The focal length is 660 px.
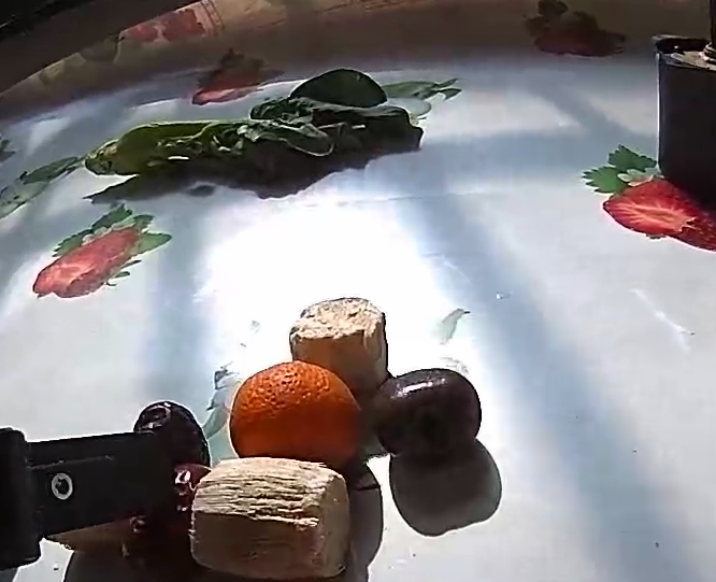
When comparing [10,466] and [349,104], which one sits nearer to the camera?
[10,466]

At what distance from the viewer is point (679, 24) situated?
45.1 centimetres

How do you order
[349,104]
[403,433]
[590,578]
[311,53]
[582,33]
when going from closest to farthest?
[590,578] → [403,433] → [349,104] → [582,33] → [311,53]

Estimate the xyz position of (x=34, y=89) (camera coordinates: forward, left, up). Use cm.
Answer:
(60.9, 31.7, 23.0)

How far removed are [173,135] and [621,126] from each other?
24.2 cm

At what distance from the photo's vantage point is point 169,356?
0.224m

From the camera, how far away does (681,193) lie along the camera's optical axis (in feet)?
0.856

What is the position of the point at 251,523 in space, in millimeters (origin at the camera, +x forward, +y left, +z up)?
(131, 23, -49)

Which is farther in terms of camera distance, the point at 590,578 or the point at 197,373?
the point at 197,373

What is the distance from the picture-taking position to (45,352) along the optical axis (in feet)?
0.813

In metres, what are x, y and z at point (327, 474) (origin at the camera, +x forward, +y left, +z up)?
(0.139, 0.007, -0.040)

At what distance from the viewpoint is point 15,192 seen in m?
0.456

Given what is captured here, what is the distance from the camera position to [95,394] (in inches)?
8.50

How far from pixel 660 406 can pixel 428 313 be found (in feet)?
0.265

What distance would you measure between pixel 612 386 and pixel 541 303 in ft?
0.141

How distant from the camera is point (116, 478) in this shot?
137 millimetres

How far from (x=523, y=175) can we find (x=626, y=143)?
0.217ft

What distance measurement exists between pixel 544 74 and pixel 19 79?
1175 mm

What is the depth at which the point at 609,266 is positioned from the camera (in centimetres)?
22.3

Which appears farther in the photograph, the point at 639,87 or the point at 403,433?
the point at 639,87

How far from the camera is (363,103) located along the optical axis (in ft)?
1.212

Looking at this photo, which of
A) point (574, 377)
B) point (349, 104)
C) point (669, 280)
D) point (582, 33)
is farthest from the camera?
point (582, 33)

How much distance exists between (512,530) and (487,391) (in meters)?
0.048
